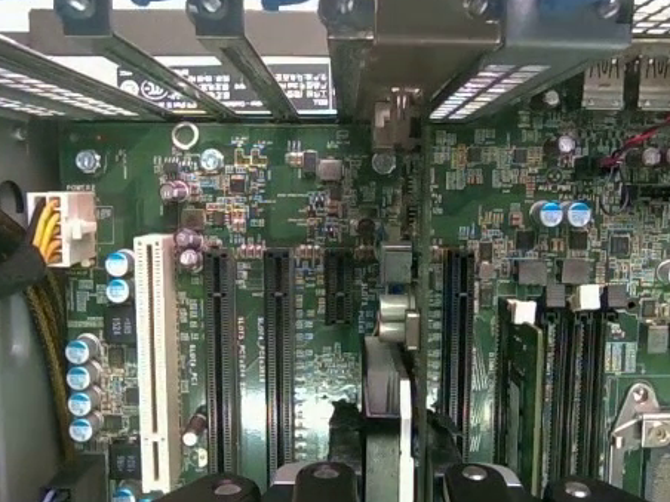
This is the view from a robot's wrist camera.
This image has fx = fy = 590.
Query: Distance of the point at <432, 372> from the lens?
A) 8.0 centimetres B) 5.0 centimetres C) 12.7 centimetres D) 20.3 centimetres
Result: D
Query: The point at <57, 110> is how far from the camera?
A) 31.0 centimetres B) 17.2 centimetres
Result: B
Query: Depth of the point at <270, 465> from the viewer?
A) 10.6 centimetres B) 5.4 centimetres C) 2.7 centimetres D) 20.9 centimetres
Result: D
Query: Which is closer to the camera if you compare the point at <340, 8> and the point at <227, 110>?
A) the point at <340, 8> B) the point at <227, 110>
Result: A
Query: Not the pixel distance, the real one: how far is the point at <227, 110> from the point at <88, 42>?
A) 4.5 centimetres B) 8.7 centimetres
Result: B
